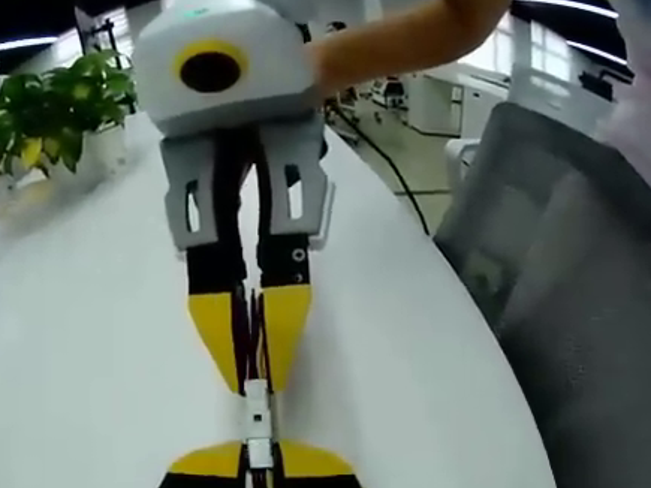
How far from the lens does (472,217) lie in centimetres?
30.2

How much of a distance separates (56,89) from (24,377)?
1.681 ft

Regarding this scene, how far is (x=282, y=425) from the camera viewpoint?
0.569 ft

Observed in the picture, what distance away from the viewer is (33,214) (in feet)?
1.422

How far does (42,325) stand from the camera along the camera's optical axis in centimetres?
23.0

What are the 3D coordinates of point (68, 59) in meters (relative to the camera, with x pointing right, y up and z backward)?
(-3.821, 3.309, -3.180)

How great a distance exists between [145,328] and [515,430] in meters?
0.309

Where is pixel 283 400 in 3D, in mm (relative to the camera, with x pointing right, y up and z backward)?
(-25, -103, -189)

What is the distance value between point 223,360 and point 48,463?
18.3cm

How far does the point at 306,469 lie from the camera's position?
7.7 cm

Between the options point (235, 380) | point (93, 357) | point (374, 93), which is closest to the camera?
point (235, 380)

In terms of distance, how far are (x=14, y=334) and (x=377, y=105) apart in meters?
5.243

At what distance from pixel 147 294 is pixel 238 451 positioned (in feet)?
0.782

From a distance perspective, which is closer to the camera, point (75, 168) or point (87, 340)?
point (87, 340)

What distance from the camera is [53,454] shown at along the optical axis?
0.126 metres

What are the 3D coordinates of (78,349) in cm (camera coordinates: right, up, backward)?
(-22.2, -9.0, -21.0)

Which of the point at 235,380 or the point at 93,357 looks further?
the point at 93,357

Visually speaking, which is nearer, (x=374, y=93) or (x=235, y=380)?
(x=235, y=380)

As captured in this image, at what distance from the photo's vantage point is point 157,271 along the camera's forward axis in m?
0.300

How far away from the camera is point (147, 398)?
180 millimetres

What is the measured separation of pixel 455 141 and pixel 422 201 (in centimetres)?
127.6

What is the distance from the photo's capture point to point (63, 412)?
0.515 feet

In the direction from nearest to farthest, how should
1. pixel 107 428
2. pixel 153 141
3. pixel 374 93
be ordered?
1. pixel 107 428
2. pixel 153 141
3. pixel 374 93
